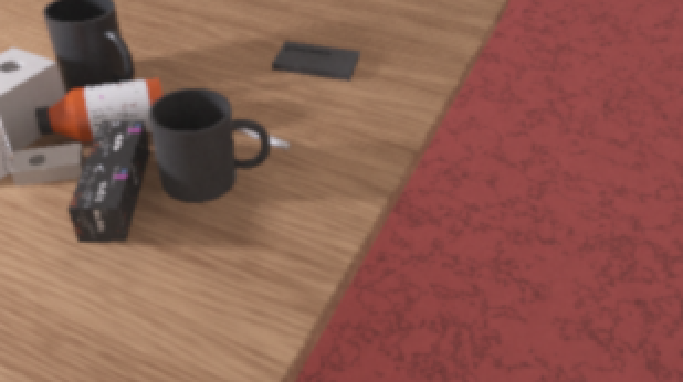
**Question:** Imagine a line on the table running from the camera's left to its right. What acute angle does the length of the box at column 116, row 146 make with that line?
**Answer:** 86°

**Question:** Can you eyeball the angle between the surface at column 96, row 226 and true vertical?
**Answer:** 0°

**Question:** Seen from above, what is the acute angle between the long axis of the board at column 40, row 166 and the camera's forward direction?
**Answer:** 70°

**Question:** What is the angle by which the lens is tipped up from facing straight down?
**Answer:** 49°

